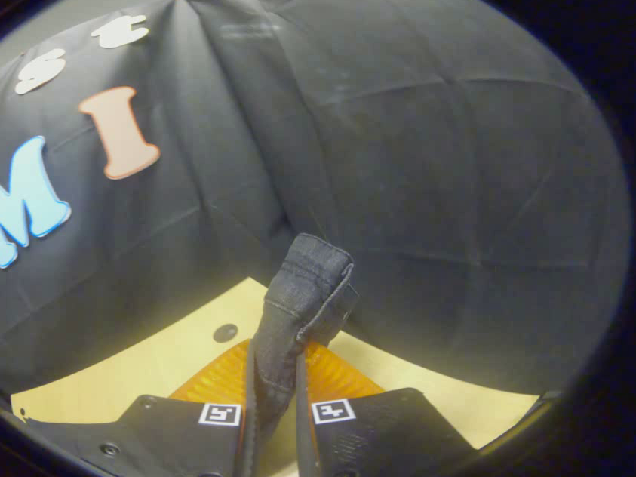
Depth to the table @ x=151, y=370, please.
Answer:
It's roughly 0.33 m from the lens.
Depth difference? the spot at x=222, y=265 vs. the spot at x=452, y=269.
Answer:
That's about 0.18 m.
How far are the table @ x=151, y=370 and the spot at x=169, y=352 from each other?
Answer:
Estimated: 0.06 m.
I'd like the distance from the camera to the spot at x=413, y=198.
Answer:
0.45 m from the camera.
